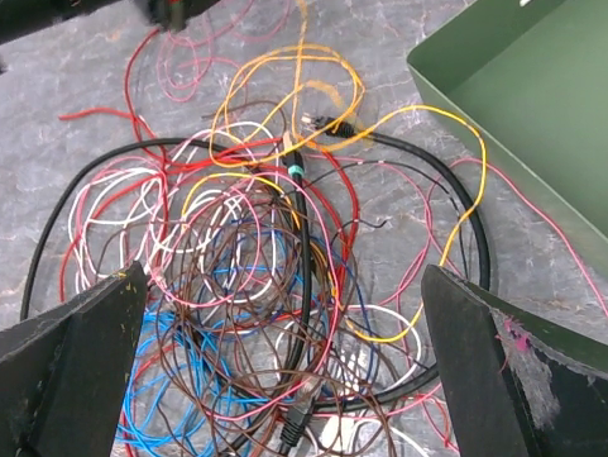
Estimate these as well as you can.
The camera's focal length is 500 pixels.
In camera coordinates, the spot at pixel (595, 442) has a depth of 6.9 cm.
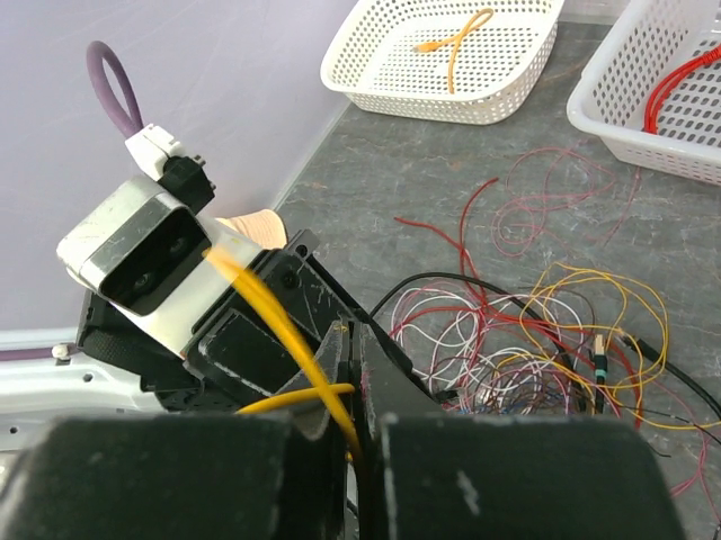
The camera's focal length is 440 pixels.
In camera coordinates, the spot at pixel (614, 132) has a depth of 41.9 cm.
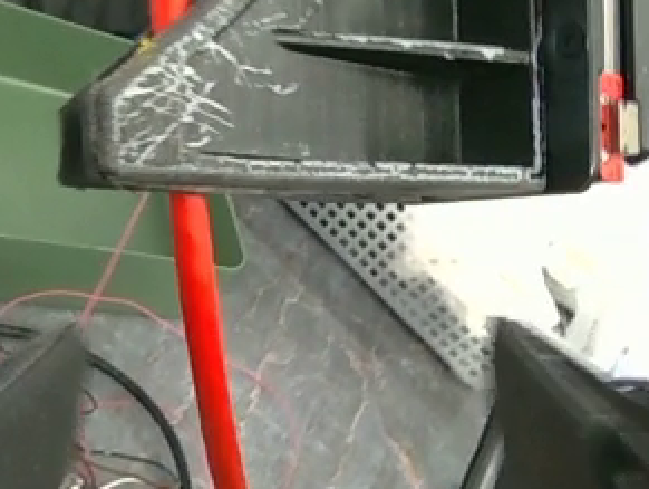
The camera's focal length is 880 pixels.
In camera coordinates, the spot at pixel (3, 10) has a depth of 52.7 cm.
